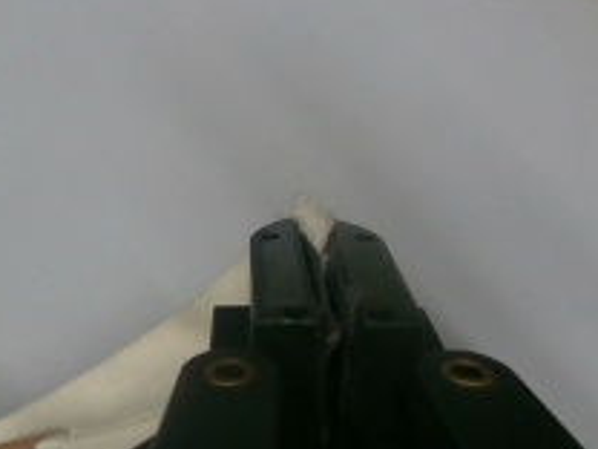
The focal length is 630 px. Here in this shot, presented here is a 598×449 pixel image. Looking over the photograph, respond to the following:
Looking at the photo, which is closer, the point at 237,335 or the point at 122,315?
the point at 237,335

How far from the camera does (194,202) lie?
17.8cm

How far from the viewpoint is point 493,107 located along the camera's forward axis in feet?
0.65

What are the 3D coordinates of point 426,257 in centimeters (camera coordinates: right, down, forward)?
(3.4, 0.9, 17.4)

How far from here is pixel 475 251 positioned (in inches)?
6.91

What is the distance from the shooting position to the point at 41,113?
19.0cm

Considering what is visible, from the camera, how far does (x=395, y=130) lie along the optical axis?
19.3 centimetres

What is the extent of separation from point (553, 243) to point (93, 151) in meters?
0.13

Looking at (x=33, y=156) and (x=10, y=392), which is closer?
(x=10, y=392)

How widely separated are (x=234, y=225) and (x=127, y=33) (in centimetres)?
8.1

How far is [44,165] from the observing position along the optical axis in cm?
18.1

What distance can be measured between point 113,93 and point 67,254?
0.06 metres

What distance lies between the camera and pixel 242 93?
0.646ft

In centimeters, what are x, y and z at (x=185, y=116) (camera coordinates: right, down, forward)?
(-3.5, -3.3, 19.2)

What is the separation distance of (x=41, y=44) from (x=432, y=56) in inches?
5.05

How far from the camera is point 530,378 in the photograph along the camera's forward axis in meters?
0.16

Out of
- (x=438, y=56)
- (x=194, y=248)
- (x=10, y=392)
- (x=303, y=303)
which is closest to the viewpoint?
(x=303, y=303)

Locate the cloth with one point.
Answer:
[116,427]
